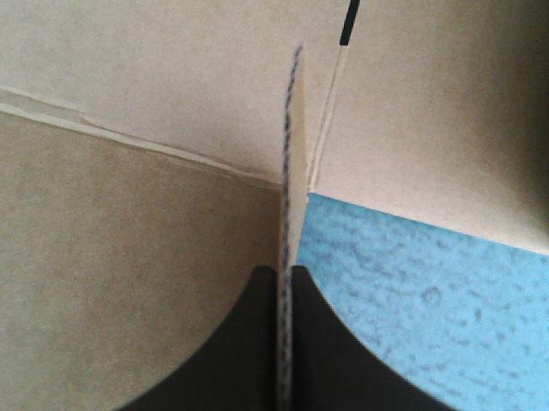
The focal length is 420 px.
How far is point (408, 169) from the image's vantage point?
19.1cm

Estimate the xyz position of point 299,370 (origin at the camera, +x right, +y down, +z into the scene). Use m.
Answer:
(0.004, 0.032, 0.073)

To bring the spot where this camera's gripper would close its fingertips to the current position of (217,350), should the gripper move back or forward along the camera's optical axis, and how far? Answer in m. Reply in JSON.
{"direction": "back", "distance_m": 0.045}

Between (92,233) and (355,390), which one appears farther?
(92,233)

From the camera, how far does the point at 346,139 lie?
0.188 meters

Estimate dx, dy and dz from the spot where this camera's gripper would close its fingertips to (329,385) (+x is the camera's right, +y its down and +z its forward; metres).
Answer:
(0.007, -0.001, -0.057)

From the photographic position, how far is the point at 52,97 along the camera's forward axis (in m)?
0.171

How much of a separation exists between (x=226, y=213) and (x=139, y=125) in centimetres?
5.2

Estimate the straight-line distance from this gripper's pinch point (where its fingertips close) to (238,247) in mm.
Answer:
62

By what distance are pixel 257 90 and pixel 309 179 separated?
45 millimetres

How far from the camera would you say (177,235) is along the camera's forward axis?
179 millimetres

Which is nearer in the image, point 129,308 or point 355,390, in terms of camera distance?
point 355,390

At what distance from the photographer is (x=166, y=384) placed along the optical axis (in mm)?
66

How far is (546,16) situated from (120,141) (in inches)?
7.82

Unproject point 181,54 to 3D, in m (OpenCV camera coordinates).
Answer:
(-0.038, -0.055, 0.177)

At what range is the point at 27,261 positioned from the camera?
17.2 cm

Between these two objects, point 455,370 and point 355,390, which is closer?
point 355,390

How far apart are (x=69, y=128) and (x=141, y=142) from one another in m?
0.028

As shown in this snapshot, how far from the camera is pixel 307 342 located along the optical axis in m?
0.080

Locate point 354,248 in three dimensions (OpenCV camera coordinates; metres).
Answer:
(0.035, 0.028, 0.185)

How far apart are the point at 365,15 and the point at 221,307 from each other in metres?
0.142

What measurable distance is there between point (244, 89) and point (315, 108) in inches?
1.26

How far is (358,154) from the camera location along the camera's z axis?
0.618 feet

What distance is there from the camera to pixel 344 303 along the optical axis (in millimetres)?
185

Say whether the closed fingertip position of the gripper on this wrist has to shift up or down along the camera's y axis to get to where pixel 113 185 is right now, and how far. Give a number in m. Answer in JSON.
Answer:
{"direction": "up", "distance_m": 0.032}
